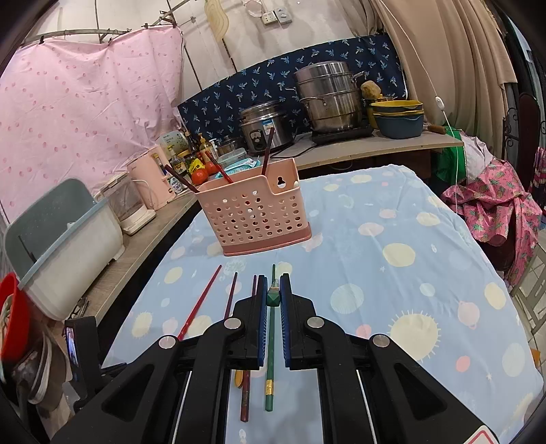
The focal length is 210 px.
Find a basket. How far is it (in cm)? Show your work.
Location: (256, 213)
Opposite edges: (210, 223), (302, 197)
Size in the image = sqrt((302 - 210)^2 + (223 - 197)^2) = 96 px
Actual size ≈ 18.0 cm
Depth = focal length * actual size / size in the image = 210 * 18.0 / 96 = 39.4 cm
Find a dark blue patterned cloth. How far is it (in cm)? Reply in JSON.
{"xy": [211, 113], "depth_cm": 121.3}
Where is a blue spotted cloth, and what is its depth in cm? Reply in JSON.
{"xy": [389, 261], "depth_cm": 28.8}
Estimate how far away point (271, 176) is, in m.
0.40
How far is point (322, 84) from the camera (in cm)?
71.0
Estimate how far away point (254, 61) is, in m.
1.05
